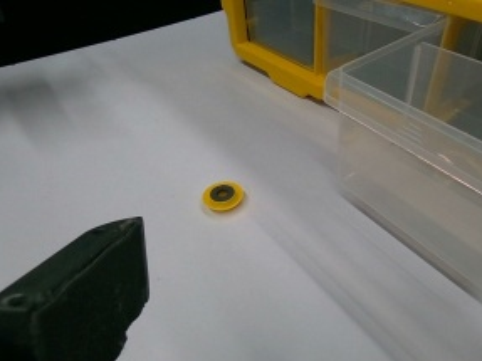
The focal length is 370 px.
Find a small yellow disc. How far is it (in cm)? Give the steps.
Position in the image: (222, 197)
Edges: (204, 196), (242, 196)
Span in pixels = 242 − 204 = 38 px
Actual span ≈ 2.8 cm
Distance from the camera = focal length × actual span ÷ span in pixels = 370 × 2.8 ÷ 38 = 27.3 cm
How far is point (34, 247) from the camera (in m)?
0.245
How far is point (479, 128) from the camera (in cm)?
21.7
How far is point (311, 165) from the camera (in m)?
0.294
